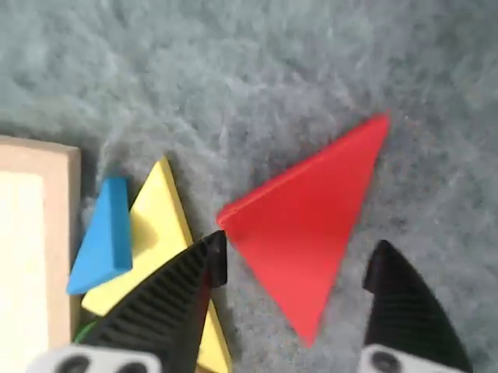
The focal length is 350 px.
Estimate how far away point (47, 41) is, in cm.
11.9
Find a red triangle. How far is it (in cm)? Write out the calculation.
Location: (311, 225)
Opposite edges: (247, 195), (350, 231)
Span in the image = sqrt((350 - 247)^2 + (231 - 195)^2) = 109 px
True span: about 4.0 cm
Depth = focal length * true span / span in the image = 350 * 4.0 / 109 = 12.8 cm
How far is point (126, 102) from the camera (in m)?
0.124
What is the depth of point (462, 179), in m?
0.130
